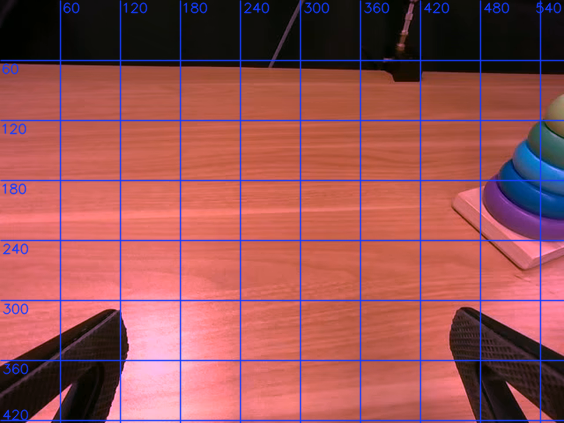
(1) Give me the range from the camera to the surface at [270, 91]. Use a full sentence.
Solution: From where the picture was taken, the surface at [270, 91] is about 51 centimetres away.
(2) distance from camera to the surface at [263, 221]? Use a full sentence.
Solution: From the lens, the surface at [263, 221] is about 30 centimetres away.
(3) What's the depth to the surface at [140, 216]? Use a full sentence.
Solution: Judging by eye, the surface at [140, 216] is 30 centimetres from the camera.
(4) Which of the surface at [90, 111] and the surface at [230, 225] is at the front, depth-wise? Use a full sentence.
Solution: Of the surface at [90, 111] and the surface at [230, 225], the lower depth value goes to the surface at [230, 225].
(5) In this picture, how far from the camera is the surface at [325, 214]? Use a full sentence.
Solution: The distance from the camera to the surface at [325, 214] is 32 centimetres.
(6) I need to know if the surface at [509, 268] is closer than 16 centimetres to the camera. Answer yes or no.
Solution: no
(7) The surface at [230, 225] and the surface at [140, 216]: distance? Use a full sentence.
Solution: The Euclidean distance from the surface at [230, 225] to the surface at [140, 216] measures 8 centimetres.
